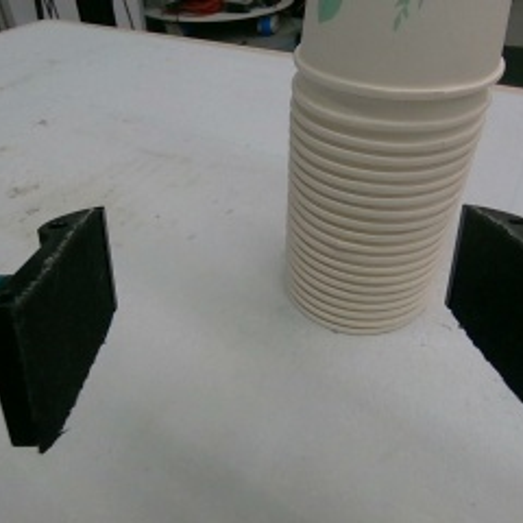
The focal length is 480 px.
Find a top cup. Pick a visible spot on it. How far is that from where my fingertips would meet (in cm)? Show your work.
Where the fingertips would meet: pixel (281, 288), depth ~ 11.2 cm
Top cup: pixel (412, 49), depth ~ 13.8 cm
Ahead = object depth - fingertip depth = 13.8 - 11.2 = 2.6 cm
Right of the fingertips ~ 4.1 cm
Down from the fingertips ~ -6.9 cm
Straight-line distance = sqrt(ahead**2 + right**2 + down**2) = sqrt(2.6**2 + 4.1**2 + (-6.9)**2) = 8.4 cm
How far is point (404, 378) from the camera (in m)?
0.20
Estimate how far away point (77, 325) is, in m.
0.09
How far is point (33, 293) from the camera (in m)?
0.08
